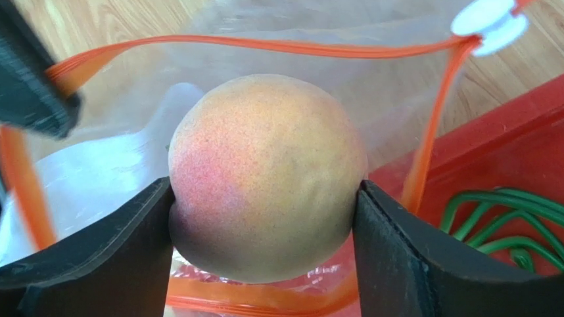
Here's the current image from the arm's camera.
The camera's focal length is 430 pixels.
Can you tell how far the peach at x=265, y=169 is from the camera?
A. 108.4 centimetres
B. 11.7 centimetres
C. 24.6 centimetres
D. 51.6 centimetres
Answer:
B
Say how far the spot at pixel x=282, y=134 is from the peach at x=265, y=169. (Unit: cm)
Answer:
1.1 centimetres
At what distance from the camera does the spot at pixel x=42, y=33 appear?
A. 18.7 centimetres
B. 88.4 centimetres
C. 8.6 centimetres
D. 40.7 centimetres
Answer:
D
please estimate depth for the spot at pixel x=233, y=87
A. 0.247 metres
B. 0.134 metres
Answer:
B
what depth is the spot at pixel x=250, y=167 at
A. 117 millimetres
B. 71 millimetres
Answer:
A
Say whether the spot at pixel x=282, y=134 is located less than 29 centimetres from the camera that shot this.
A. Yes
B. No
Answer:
A
